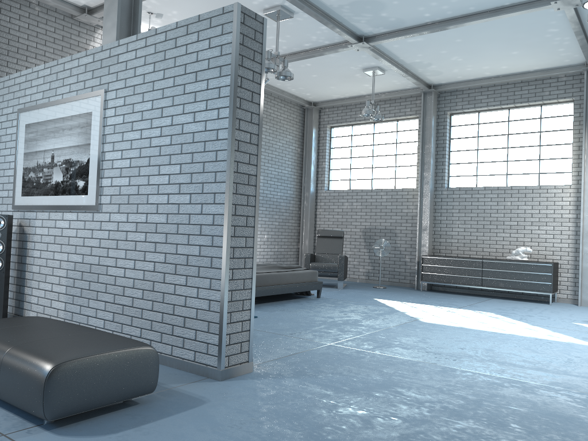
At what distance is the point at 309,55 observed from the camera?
27.1 ft

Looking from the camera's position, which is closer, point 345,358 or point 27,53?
point 345,358

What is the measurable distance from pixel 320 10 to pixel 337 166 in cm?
514

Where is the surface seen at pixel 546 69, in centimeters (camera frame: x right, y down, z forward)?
(434, -260, 874)

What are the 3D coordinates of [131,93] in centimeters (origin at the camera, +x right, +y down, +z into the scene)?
(-129, -100, 403)

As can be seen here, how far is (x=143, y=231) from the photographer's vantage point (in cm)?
386

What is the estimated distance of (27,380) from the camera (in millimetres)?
2425

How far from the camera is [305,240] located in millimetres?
11613

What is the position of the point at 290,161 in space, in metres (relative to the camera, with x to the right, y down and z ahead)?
(-0.07, -1.33, 11.40)

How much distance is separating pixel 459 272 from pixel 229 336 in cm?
675

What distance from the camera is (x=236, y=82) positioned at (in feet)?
11.1

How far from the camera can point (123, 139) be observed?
4.07m

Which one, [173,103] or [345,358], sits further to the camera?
[345,358]

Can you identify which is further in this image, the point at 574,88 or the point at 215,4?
the point at 574,88

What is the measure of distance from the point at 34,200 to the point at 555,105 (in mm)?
8469

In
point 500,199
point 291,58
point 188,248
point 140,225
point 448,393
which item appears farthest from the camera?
point 500,199

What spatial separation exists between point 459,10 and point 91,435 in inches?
256

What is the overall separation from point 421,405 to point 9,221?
3997mm

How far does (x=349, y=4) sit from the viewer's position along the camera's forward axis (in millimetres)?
6658

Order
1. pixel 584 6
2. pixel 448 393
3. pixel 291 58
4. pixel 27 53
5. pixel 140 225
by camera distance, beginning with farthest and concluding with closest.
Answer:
1. pixel 291 58
2. pixel 27 53
3. pixel 584 6
4. pixel 140 225
5. pixel 448 393

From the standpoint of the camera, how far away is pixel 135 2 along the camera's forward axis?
14.6 feet

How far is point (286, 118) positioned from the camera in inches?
443

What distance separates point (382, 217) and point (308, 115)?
2.98m
